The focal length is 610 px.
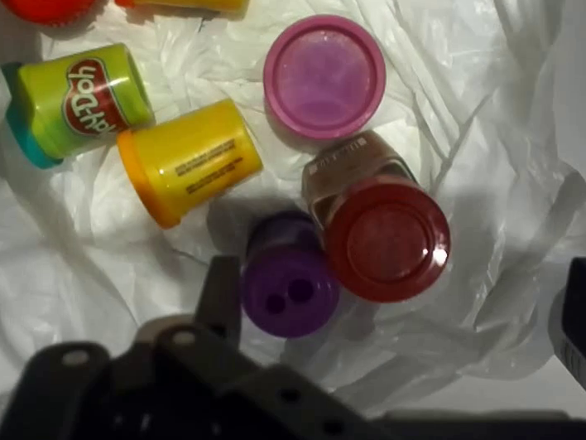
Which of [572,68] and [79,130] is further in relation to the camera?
[572,68]

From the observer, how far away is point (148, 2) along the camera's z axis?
0.869 ft

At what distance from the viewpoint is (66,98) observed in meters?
0.264

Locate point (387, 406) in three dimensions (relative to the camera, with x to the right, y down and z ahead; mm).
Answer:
(48, 95, 314)

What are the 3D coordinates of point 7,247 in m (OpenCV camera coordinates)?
(-0.124, 0.012, 0.264)

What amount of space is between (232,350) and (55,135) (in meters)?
0.192

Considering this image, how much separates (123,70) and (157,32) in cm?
3.3

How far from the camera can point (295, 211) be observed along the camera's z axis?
320 mm

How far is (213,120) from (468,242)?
0.134 meters

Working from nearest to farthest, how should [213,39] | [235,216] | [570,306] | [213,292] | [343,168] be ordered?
[213,292] < [570,306] < [343,168] < [213,39] < [235,216]

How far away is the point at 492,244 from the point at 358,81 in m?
0.103

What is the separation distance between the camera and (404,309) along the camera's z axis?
0.297m

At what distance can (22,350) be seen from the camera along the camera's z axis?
1.069 feet

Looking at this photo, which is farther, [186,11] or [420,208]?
[186,11]

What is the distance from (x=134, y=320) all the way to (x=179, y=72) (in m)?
0.129

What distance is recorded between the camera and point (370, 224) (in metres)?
0.212

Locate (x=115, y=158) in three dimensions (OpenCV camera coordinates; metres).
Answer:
(-0.092, -0.032, 0.312)

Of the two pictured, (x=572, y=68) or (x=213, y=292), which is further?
(x=572, y=68)

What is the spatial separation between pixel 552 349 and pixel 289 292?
5.39 inches

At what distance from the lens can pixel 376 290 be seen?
21.8 cm

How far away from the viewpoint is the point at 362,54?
0.252 m

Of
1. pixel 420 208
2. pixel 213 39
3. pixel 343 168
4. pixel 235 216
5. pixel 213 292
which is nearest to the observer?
pixel 213 292

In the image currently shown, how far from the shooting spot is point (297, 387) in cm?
9.5
